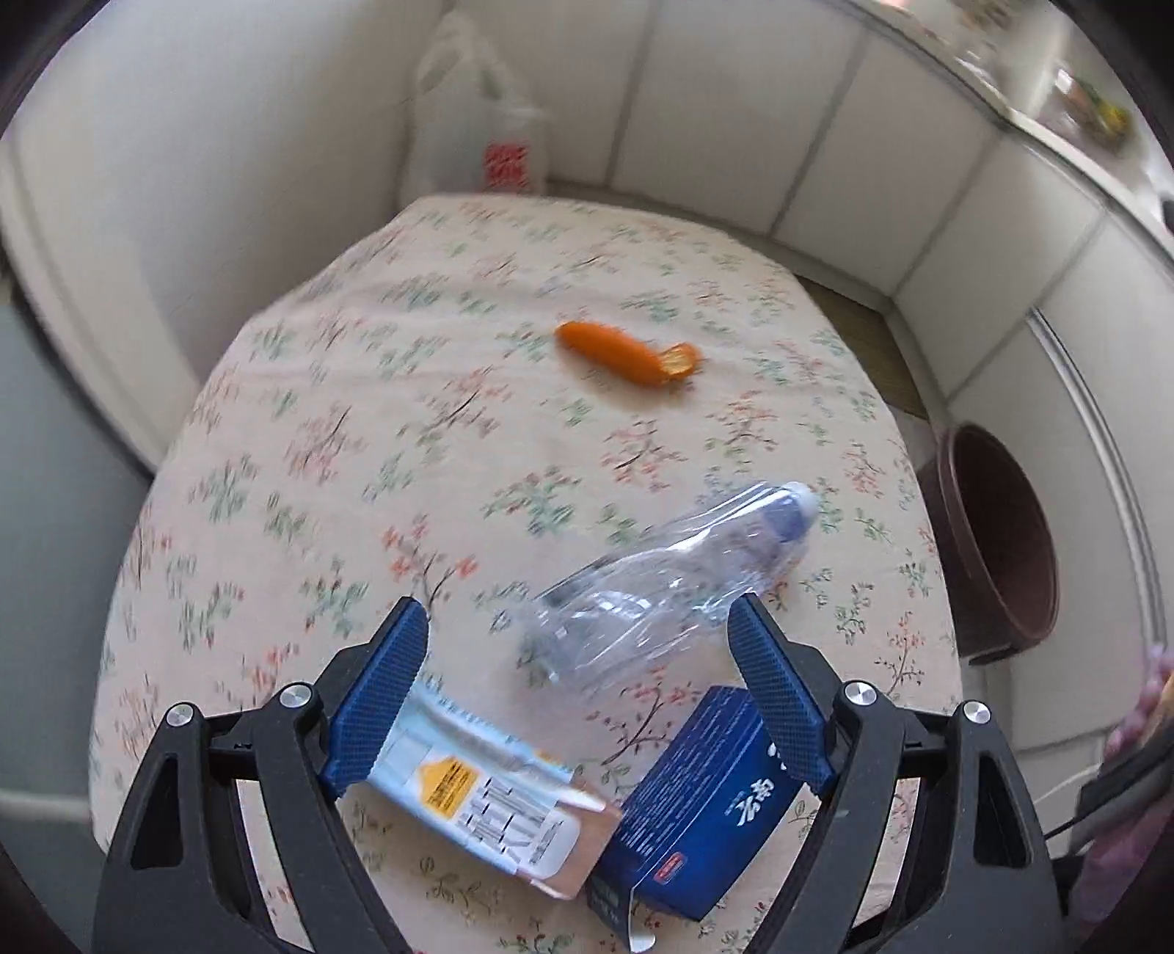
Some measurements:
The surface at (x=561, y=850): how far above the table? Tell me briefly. Its height is 3.0 cm.
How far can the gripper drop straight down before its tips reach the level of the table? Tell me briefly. The drop is 10.3 cm.
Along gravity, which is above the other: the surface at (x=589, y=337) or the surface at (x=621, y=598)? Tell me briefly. The surface at (x=621, y=598) is higher.
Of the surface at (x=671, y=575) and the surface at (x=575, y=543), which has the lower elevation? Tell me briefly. It's the surface at (x=575, y=543).
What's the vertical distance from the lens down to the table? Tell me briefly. It's 23.2 cm up.
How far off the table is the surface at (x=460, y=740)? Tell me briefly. It's 2.4 cm up.
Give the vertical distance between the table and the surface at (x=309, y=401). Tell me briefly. Its height is 0.0 cm.
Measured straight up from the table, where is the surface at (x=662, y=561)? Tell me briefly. Its height is 4.2 cm.
